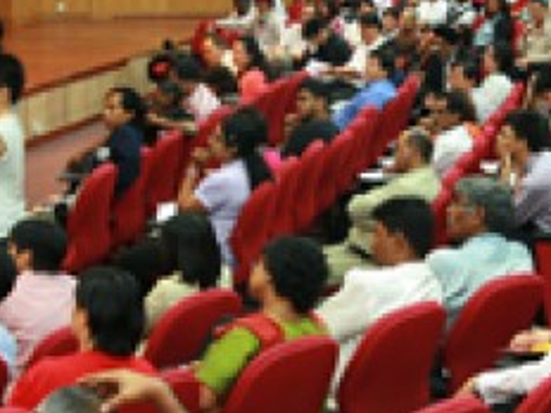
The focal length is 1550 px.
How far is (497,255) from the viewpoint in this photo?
514 centimetres

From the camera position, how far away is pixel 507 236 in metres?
5.74

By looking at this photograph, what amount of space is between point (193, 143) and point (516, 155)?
320cm

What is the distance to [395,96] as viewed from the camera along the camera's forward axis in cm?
1027

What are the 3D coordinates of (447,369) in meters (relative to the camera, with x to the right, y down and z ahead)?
(0.52, 0.49, 4.68)

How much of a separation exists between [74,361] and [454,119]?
5269 millimetres

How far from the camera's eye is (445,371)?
15.7 ft

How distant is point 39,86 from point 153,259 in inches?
299

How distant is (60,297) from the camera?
16.3 ft

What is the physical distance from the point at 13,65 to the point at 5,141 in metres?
0.31

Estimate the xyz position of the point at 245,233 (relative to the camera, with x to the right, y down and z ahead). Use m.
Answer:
(-0.13, 0.12, 6.94)

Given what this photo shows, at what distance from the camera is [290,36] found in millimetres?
15075

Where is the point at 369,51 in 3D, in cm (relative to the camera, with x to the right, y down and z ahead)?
(74, -123, 1230)

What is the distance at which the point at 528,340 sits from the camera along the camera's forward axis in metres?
4.36

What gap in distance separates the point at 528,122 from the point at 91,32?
11685 mm

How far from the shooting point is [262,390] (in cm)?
379

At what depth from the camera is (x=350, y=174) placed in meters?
8.57
